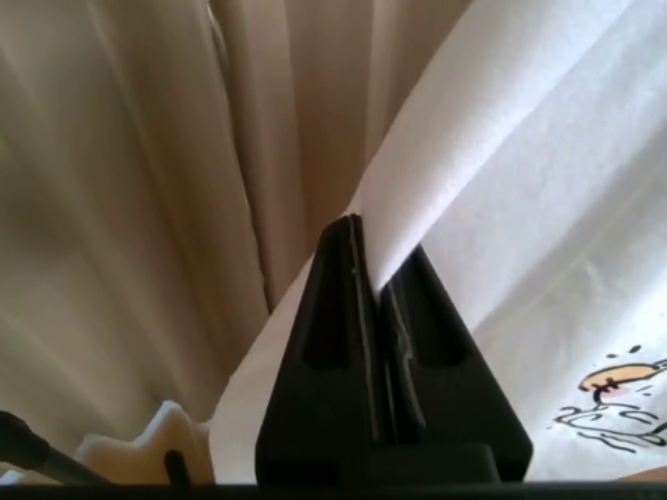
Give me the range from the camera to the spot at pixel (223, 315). Somewhere near 973 mm.
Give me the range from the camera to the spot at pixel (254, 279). Somewhere near 860 mm.
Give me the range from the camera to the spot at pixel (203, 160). Somewhere near 631 mm.
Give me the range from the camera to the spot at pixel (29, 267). Somewhere near 641 mm.
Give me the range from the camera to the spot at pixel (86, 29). Somewhere near 474 mm.
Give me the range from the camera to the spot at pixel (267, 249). Somewhere near 810 mm.
